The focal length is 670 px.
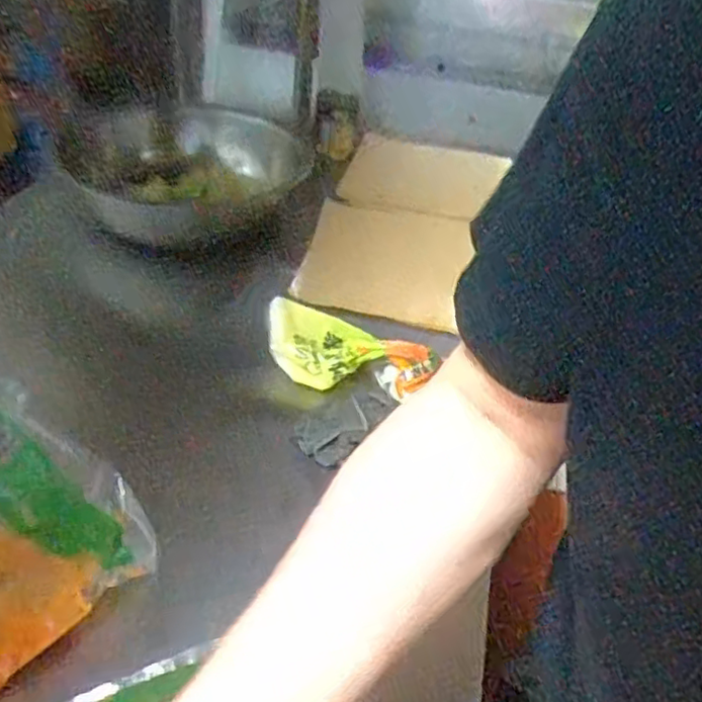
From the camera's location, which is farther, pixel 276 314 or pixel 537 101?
pixel 537 101

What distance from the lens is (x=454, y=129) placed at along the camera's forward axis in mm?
1587

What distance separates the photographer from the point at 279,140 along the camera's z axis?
48.09 inches

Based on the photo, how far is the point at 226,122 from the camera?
1.087m

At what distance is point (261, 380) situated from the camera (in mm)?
776

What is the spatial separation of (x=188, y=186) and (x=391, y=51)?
0.477 m

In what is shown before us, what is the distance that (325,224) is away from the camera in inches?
44.76

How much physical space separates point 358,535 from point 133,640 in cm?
26.8

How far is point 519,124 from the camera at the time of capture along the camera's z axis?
1.618 m

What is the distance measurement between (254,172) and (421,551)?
3.030ft

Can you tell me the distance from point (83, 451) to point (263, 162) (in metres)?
0.736

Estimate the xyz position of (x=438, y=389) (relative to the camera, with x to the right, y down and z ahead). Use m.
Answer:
(0.051, 0.023, 0.393)

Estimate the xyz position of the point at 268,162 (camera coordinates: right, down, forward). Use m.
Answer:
(-0.146, -0.335, 1.199)

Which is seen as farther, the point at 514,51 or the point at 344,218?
the point at 514,51

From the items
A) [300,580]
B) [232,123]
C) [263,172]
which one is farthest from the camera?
[263,172]

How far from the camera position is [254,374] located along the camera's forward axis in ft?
2.561

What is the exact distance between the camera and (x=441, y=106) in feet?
4.932

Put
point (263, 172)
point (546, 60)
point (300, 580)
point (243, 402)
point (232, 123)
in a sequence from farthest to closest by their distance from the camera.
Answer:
point (546, 60) → point (263, 172) → point (232, 123) → point (243, 402) → point (300, 580)

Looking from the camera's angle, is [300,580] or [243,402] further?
[243,402]

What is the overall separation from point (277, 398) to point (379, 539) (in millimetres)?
420

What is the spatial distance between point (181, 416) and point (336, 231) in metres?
0.558

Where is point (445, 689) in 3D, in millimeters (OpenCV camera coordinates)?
(71, 253, 503)

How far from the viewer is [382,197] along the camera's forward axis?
131.1 centimetres
